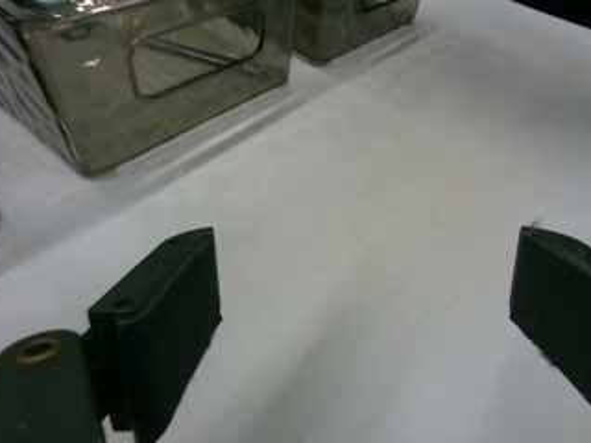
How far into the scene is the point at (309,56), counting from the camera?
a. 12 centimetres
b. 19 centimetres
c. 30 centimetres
c
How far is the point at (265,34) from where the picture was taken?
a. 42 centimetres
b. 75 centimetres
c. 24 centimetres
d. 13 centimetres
c
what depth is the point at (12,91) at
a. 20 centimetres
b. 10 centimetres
a
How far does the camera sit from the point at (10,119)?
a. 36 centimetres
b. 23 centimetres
b
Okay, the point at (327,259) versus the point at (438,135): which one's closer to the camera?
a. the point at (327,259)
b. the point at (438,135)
a
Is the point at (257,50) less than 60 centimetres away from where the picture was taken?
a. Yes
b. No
a
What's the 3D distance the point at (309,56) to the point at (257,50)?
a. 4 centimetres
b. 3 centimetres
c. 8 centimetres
c
